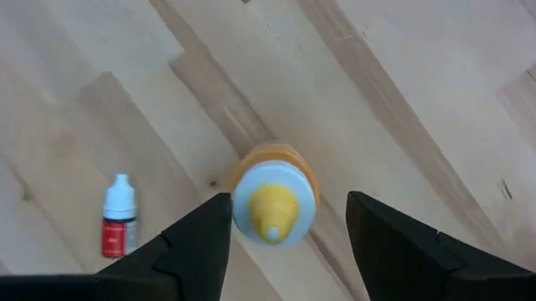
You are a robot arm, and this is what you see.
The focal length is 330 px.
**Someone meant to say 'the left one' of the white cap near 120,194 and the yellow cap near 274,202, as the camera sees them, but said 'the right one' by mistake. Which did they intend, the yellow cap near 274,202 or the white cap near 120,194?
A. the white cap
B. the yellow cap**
A. the white cap

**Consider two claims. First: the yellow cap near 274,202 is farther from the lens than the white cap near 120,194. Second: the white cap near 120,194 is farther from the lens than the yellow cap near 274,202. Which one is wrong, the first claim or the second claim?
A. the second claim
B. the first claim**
B. the first claim

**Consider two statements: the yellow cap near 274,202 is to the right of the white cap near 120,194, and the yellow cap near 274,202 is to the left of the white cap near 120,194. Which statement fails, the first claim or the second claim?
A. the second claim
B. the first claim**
A. the second claim

